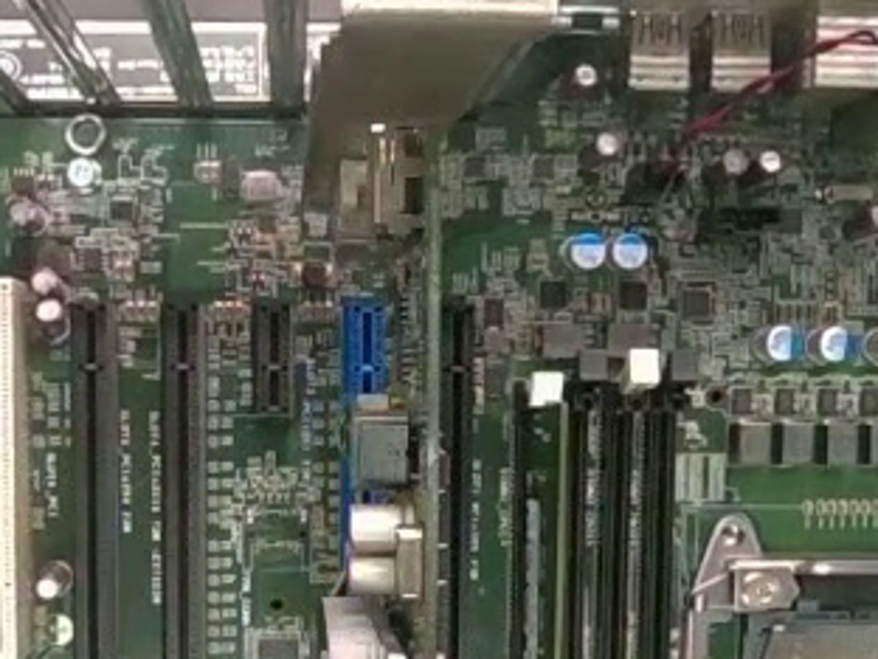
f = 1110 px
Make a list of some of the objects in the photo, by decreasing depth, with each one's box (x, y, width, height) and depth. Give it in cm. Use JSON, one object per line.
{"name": "blue connector", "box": [341, 299, 47, 261], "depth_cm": 25.3}
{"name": "black RAM slot", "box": [250, 299, 45, 115], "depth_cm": 24.9}

